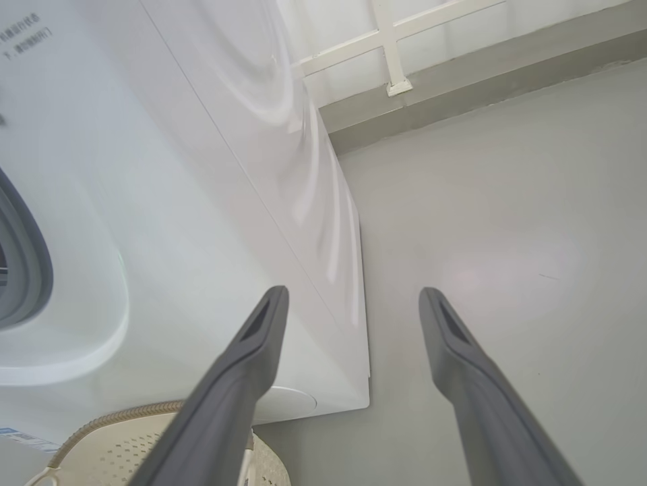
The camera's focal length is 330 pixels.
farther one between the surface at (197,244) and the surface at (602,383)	the surface at (602,383)
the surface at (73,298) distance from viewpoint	30.4 cm
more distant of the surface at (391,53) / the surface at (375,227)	the surface at (391,53)
